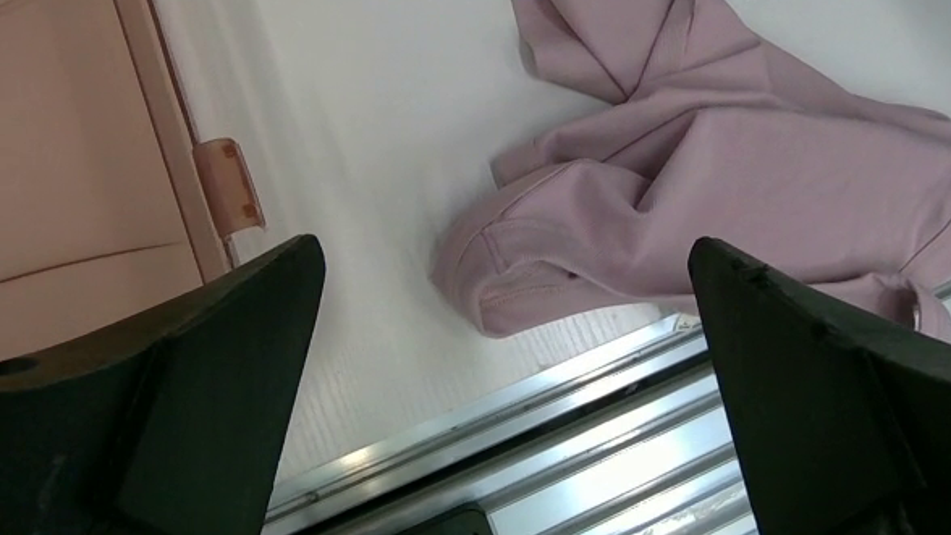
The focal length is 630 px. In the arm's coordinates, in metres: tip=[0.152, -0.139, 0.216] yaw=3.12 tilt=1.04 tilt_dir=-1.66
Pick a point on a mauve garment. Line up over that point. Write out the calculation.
Mauve garment: pixel (867, 197)
Going straight down, the gripper lands at: (472, 270)
Offset right in the image ≈ 0.225 m
Offset up in the image ≈ 0.045 m
Image right, in the arm's axes = (cos(yaw), sin(yaw)) = (cos(3.12), sin(3.12)) = (-1.000, 0.022)
Image up, in the arm's axes = (-sin(yaw), cos(yaw)) = (-0.022, -1.000)
Move = offset right × image right + offset up × image up = 0.225 × (-1.000, 0.022) + 0.045 × (-0.022, -1.000) = (-0.226, -0.040) m
New position = tip + move = (0.152, -0.139) + (-0.226, -0.040) = (-0.074, -0.179) m
Distance to move = √((-0.226)² + (-0.040)²) = 0.230 m
Lined up before moving (within 0.02 m)? 0.230 ≥ 0.02, so no
